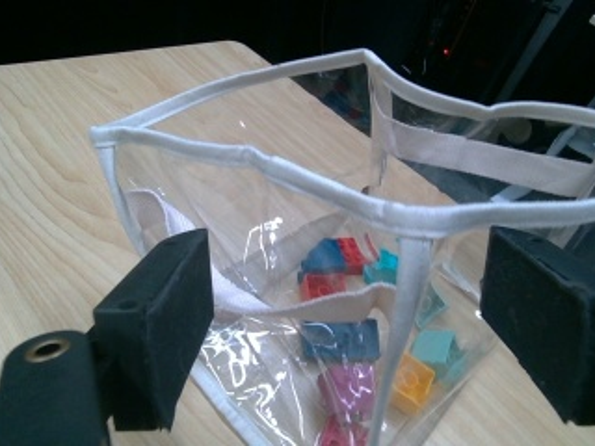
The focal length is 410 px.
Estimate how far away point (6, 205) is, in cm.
33.1
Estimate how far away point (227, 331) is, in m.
0.30
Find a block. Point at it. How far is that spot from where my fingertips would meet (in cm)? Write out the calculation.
Where the fingertips would meet: at (345, 246), depth ≈ 11.2 cm
Block: at (337, 341), depth ≈ 31.5 cm
Forward = object depth − fingertip depth = 31.5 − 11.2 = 20.3 cm
Right of the fingertips ≈ 1.0 cm
Down from the fingertips ≈ 8.5 cm
Distance = √(forward² + right² + down²) = √(20.3² + 1.0² + 8.5²) = 22.0 cm
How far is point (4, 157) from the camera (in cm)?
36.6
